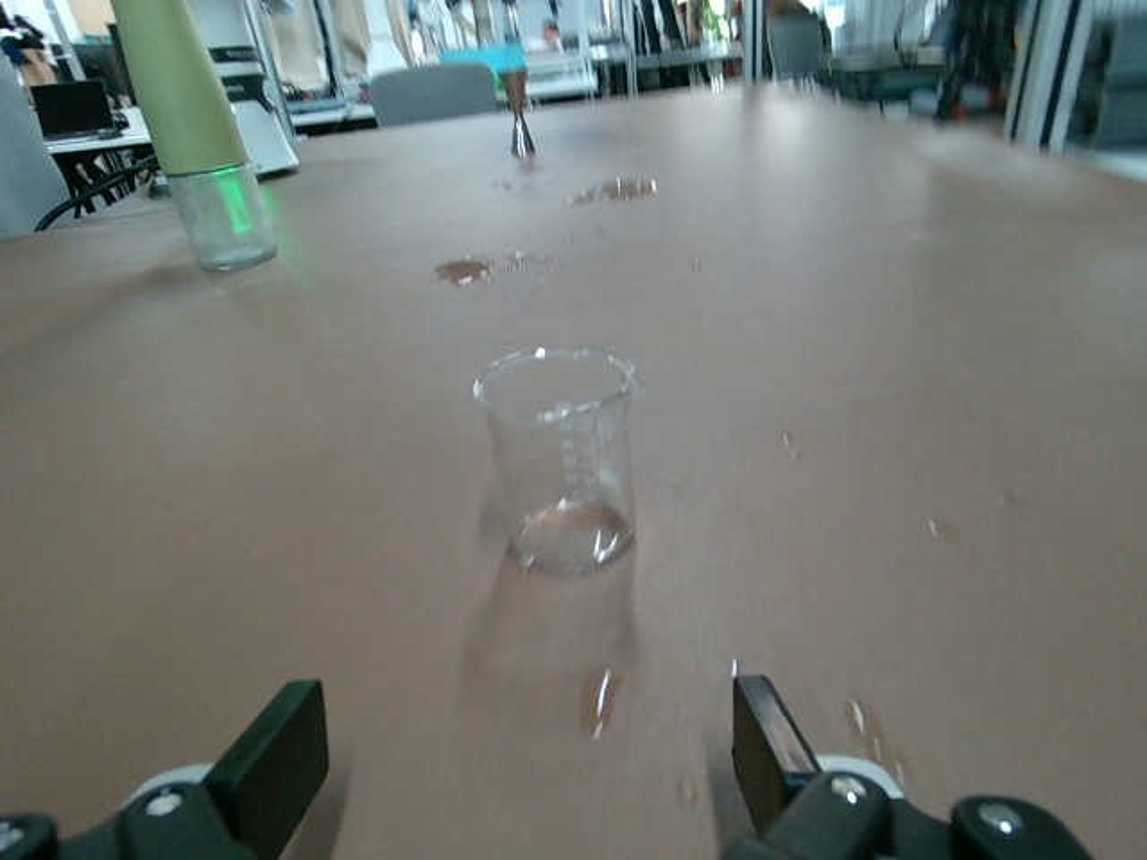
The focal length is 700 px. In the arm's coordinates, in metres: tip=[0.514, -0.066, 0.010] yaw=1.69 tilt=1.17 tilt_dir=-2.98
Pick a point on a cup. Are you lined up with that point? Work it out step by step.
Cup: at (556, 430)
Going straight down, the gripper lands at: (542, 740)
Gap right in the picture ≈ 0.008 m
Gap up in the picture ≈ 0.073 m
Picture right, in the arm's axes = (cos(yaw), sin(yaw)) = (cos(1.69), sin(1.69)) = (-0.119, 0.993)
Picture up, in the arm's axes = (-sin(yaw), cos(yaw)) = (-0.993, -0.119)
Move = gap right * picture right + gap up * picture up = 0.008 * (-0.119, 0.993) + 0.073 * (-0.993, -0.119) = (-0.073, -0.001) m
Target = tip + move = (0.514, -0.066) + (-0.073, -0.001) = (0.441, -0.067) m
Length of the move = sqrt((-0.073)^2 + (-0.001)^2) = 0.073 m
Lined up (within 0.02 m)? 0.073 >= 0.02, so no
